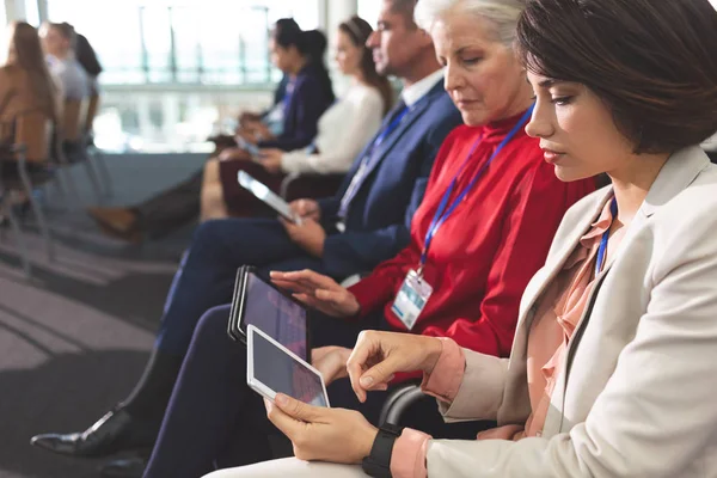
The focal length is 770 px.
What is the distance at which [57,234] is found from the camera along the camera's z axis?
471 centimetres

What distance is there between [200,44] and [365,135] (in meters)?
4.74

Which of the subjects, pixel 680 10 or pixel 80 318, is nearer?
pixel 680 10

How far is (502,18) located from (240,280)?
684 millimetres

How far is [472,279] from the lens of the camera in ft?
4.72

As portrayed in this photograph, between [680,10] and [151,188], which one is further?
[151,188]

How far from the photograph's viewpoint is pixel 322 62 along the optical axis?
161 inches

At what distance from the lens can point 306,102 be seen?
3934 millimetres

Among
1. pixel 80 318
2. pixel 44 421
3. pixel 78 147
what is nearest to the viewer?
pixel 44 421

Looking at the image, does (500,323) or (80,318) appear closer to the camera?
(500,323)

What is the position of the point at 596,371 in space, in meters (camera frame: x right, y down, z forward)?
(0.28, 0.15, 0.88)

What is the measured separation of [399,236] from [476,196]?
52 cm

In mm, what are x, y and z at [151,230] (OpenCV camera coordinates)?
(-1116, -48, 4121)

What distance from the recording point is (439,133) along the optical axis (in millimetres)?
1943

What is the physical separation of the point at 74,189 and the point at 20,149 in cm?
194

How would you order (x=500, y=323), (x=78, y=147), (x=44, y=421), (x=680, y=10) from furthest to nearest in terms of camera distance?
(x=78, y=147) → (x=44, y=421) → (x=500, y=323) → (x=680, y=10)

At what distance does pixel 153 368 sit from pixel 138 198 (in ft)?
13.4

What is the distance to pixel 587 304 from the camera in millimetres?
914

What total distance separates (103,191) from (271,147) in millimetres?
2483

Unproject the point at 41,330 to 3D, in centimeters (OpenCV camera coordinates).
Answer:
(-132, 38, 318)

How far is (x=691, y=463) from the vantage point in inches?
33.1

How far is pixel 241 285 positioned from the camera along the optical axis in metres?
1.28

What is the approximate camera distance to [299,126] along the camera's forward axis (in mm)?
4000
